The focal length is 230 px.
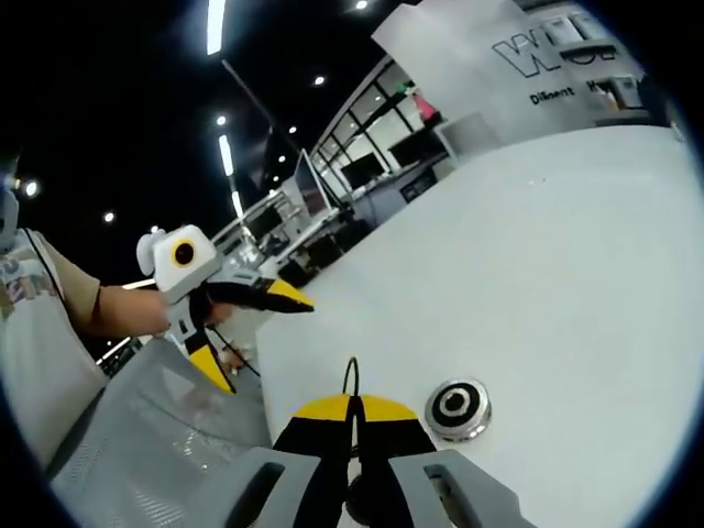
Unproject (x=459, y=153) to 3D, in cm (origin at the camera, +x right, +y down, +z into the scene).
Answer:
(77.3, -93.1, 141.5)

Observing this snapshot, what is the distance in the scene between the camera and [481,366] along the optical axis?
14.8 centimetres

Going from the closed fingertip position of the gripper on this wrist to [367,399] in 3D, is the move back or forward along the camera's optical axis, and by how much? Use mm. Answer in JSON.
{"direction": "back", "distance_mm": 32}

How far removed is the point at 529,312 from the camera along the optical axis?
15.3 cm

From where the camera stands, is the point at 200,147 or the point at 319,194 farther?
the point at 200,147

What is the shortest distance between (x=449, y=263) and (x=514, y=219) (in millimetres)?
130

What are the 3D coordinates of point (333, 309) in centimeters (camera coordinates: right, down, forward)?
(-3.6, 5.2, 39.3)

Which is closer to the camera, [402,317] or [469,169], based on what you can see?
[402,317]

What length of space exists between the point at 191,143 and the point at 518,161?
3120 mm

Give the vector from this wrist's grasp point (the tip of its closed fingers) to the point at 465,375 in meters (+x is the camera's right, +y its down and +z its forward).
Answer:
(0.080, 0.011, 0.025)

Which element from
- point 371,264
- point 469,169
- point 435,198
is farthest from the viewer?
point 469,169

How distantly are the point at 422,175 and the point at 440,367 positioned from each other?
213.6 centimetres

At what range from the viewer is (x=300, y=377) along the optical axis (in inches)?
10.80

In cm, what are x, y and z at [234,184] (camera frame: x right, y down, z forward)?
(-213.6, -169.2, 350.5)

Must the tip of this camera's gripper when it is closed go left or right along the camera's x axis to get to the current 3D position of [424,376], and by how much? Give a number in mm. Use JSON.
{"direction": "right", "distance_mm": 53}

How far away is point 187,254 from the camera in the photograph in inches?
7.75

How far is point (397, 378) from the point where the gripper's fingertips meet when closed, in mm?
77

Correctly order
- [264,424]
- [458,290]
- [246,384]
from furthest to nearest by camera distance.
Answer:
[246,384] → [264,424] → [458,290]

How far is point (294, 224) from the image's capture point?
406.4 cm

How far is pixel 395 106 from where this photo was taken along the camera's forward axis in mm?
2764

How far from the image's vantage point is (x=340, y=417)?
7.9 cm

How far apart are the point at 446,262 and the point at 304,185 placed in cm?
72.8

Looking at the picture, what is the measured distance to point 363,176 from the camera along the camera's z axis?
245.6 centimetres

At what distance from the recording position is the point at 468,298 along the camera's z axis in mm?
220

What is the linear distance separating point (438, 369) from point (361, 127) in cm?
429.0

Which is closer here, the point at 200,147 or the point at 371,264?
the point at 371,264

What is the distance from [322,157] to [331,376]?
521.3 cm
